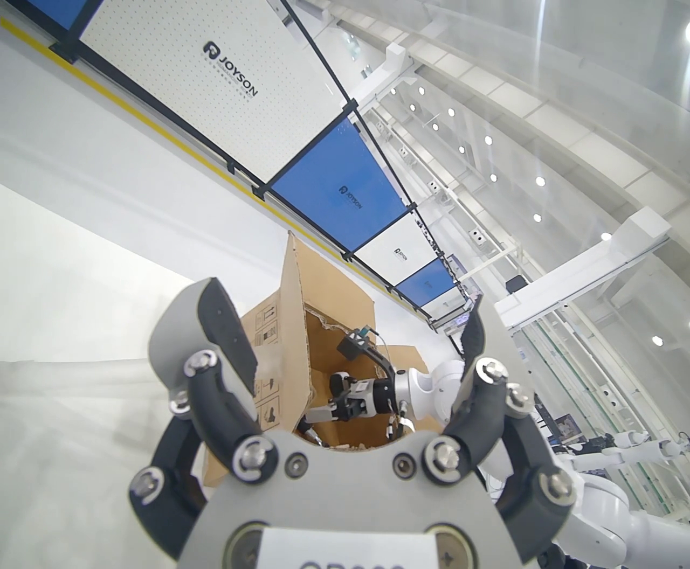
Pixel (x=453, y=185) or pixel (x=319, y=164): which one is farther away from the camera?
pixel (x=453, y=185)
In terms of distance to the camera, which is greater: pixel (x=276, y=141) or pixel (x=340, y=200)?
pixel (x=340, y=200)
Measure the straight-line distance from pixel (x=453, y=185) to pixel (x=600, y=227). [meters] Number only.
3.35
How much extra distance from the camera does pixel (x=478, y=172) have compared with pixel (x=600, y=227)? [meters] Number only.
1.76
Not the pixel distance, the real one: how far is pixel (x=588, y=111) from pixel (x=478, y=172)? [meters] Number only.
2.68
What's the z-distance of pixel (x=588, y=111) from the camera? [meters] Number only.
4.16
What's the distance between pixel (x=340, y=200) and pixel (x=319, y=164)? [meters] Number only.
0.49
